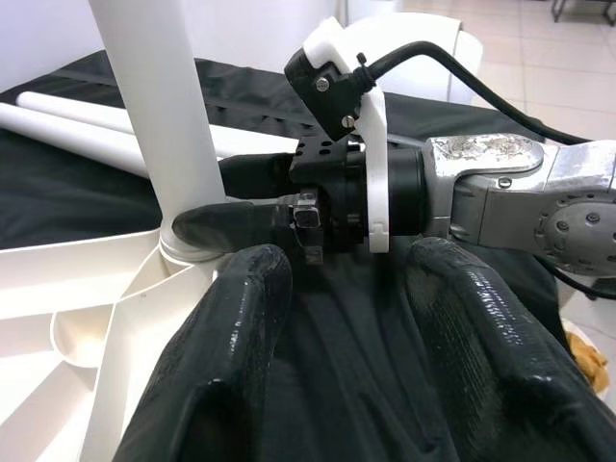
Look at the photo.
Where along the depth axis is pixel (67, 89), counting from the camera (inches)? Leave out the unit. 19.4
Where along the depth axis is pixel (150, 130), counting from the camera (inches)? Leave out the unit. 7.4
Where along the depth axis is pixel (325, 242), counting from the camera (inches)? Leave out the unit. 8.0
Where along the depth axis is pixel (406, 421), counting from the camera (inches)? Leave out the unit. 7.8
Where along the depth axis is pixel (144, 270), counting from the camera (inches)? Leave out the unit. 8.9
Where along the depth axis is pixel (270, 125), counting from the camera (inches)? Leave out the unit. 16.4
